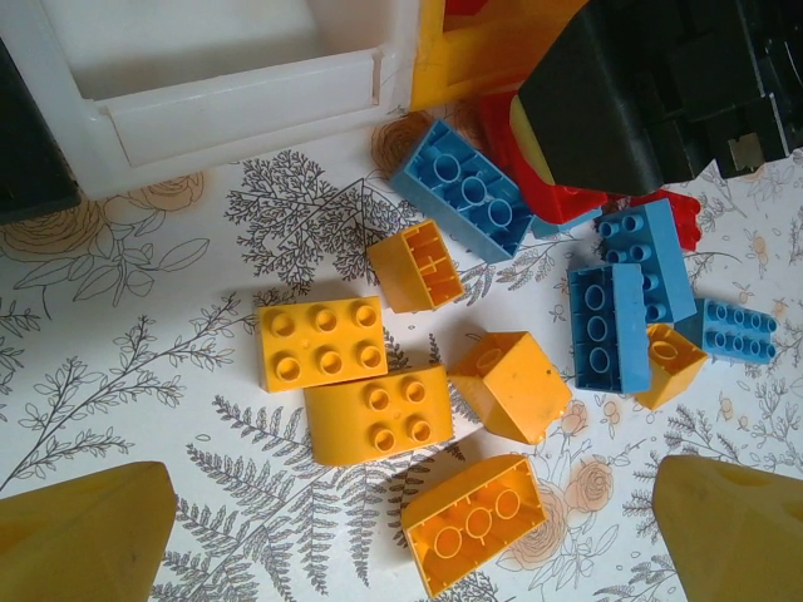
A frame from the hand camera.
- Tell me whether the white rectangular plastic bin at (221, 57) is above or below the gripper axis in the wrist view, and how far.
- up by 7.5cm
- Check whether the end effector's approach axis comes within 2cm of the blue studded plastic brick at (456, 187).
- nope
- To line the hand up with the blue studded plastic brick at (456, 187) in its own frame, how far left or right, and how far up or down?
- right by 2.0cm / up by 2.3cm
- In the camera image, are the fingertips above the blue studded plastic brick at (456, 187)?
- nope
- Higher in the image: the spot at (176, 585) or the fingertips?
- the fingertips
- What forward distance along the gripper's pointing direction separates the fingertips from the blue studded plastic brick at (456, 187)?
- approx. 14.7cm
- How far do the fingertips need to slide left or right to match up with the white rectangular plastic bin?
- left by 7.6cm
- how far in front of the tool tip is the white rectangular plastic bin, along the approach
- approx. 14.9cm
